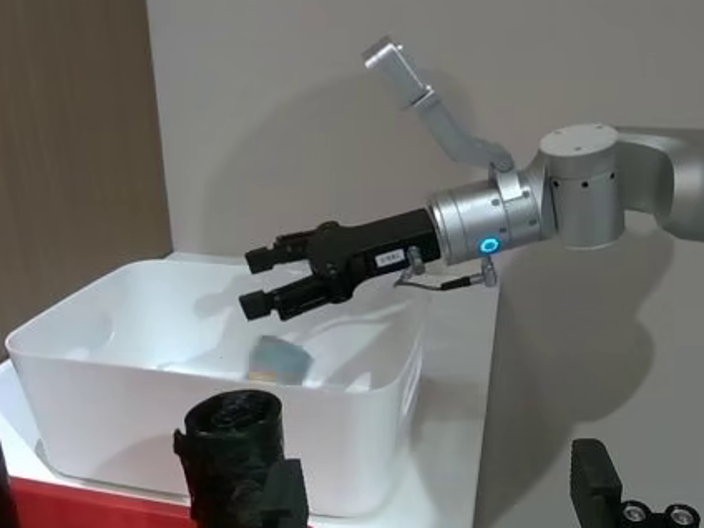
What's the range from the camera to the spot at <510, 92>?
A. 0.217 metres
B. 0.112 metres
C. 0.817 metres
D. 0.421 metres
C.

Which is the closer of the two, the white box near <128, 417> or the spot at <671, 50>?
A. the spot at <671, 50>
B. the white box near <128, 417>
B.

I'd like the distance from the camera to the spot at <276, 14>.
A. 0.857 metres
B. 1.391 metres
A.

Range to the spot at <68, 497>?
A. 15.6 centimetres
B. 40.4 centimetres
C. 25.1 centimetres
B.

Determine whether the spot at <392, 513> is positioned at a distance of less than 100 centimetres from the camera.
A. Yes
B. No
A.

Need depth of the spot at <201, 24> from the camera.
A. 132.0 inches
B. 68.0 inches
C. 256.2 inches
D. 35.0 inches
D.

